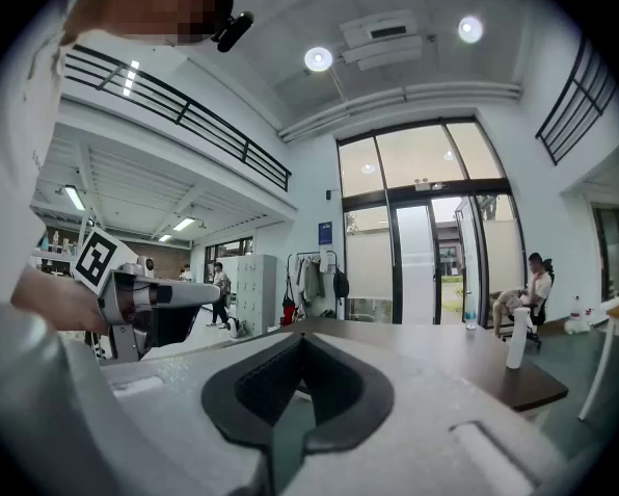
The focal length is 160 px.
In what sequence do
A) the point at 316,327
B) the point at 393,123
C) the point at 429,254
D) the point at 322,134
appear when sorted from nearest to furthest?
the point at 316,327 → the point at 429,254 → the point at 393,123 → the point at 322,134

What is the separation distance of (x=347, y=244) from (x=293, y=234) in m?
1.151

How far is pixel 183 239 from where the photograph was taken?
5.168 m

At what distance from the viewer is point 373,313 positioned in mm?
2631

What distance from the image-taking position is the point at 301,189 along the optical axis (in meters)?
3.445

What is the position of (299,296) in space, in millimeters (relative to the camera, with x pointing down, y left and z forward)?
(876, 175, 2736)

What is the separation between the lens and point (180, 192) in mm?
2318

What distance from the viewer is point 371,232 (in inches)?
113.16

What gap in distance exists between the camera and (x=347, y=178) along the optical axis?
3.246 meters

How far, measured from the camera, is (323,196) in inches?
124.42

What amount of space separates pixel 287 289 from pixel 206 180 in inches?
89.20

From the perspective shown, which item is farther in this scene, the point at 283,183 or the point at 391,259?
the point at 283,183

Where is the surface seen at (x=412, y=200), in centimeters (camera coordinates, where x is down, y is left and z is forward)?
(-88.0, -186.6, 253.4)

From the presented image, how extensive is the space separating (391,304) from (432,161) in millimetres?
2817

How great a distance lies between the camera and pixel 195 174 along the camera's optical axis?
5.225ft

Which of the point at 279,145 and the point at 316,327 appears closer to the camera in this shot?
the point at 316,327

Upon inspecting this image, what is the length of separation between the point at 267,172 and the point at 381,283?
10.083ft

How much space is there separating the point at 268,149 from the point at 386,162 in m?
2.543

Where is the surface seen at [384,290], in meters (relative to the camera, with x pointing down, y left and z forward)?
(0.742, -1.338, 2.589)

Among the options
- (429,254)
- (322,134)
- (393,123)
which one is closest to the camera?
(429,254)

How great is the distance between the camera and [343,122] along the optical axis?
3.149 metres

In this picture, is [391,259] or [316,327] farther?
[391,259]

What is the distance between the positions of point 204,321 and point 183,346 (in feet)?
5.589
